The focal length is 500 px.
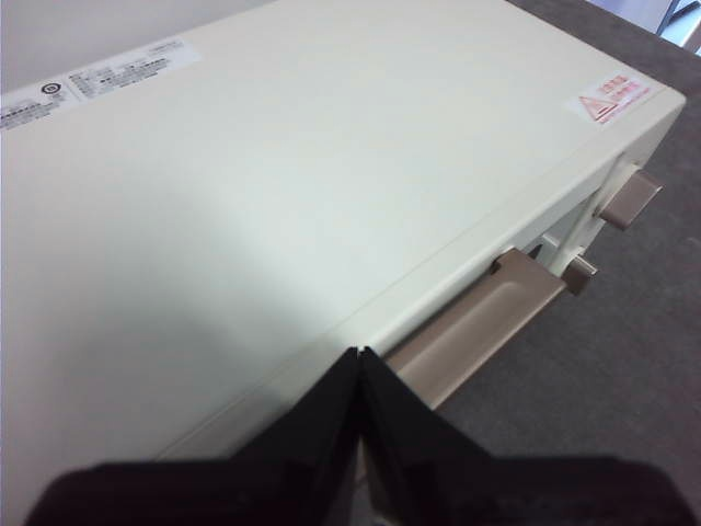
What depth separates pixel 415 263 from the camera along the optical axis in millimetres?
183

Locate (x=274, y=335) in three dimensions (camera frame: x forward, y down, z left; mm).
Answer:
(162, 24, 27)

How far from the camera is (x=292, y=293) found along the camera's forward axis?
17.2 cm

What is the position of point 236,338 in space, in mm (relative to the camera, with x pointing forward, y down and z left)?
(161, 24, 40)

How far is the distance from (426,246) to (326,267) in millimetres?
39

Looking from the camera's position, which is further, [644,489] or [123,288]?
[123,288]

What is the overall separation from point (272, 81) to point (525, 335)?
28.2 cm

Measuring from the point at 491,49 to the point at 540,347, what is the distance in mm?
236

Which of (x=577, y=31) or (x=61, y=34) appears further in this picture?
(x=577, y=31)

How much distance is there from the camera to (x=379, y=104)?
0.239m

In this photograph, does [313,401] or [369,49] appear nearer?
[313,401]

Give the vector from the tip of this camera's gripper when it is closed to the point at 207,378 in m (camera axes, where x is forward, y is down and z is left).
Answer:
(0.029, 0.005, 0.047)

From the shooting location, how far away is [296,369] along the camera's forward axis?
15.5 centimetres

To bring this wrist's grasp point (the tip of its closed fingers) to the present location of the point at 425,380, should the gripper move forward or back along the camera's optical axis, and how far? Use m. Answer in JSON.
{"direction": "forward", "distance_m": 0.048}

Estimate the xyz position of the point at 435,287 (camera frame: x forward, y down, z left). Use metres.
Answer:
(0.177, 0.009, -0.027)

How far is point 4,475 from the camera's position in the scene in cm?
13.3

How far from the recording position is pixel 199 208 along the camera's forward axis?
19.4 centimetres

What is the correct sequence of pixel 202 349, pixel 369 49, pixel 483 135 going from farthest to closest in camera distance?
pixel 369 49, pixel 483 135, pixel 202 349

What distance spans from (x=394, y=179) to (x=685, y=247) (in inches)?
15.64

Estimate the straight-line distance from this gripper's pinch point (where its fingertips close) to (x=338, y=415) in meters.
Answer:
0.031

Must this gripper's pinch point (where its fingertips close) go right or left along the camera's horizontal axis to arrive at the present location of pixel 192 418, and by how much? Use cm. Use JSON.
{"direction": "left", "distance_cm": 4.9}

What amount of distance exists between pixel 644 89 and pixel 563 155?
0.262ft

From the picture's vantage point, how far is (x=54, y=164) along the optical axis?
0.204m

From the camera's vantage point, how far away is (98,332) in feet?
0.523

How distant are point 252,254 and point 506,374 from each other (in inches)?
10.62

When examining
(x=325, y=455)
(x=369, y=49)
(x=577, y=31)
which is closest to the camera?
(x=325, y=455)

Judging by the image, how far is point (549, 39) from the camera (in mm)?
285
